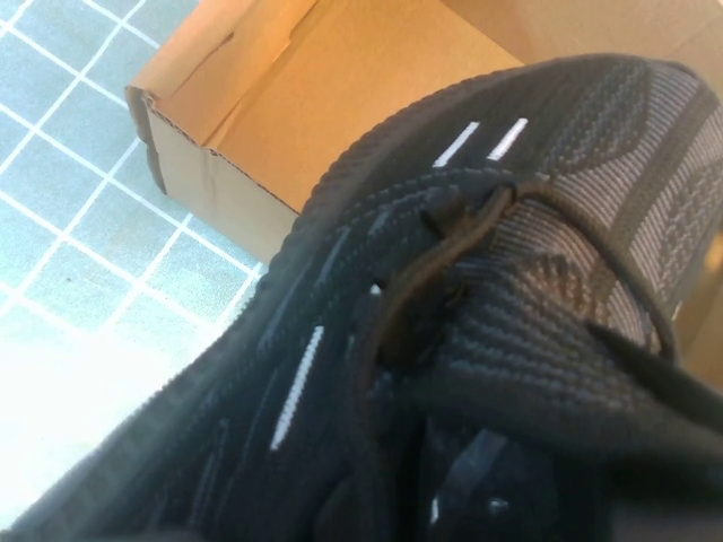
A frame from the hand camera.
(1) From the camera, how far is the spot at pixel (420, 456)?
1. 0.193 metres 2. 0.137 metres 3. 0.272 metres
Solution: 2.
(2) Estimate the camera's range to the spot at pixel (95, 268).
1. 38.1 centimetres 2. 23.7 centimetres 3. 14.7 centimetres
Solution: 1.
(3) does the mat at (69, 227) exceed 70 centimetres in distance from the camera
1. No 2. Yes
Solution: 1.
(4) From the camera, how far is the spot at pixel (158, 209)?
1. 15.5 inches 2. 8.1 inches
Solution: 1.
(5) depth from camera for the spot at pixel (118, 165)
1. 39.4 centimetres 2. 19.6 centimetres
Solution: 1.
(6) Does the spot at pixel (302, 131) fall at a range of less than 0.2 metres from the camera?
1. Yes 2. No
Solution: 2.
